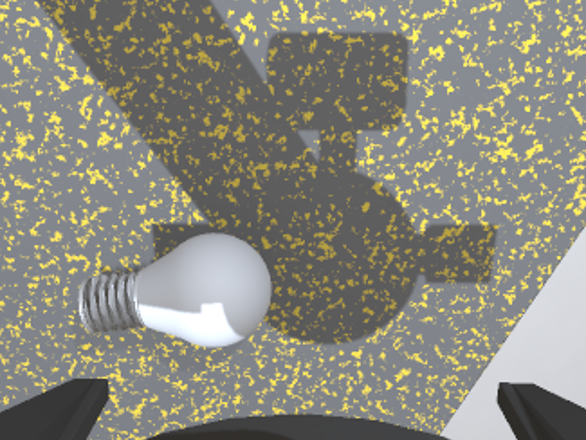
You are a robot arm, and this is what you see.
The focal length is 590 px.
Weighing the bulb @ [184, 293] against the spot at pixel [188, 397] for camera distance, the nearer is the bulb @ [184, 293].
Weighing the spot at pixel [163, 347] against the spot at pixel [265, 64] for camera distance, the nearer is the spot at pixel [265, 64].
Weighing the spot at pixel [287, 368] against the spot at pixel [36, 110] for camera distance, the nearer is the spot at pixel [36, 110].
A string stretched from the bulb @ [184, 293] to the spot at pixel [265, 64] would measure 101 mm.
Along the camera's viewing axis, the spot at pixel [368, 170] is 267 mm out.
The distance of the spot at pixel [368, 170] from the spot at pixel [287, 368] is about 111 mm.
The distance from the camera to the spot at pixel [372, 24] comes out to 247 mm.
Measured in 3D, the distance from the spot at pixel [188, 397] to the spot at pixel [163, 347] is 32 mm.
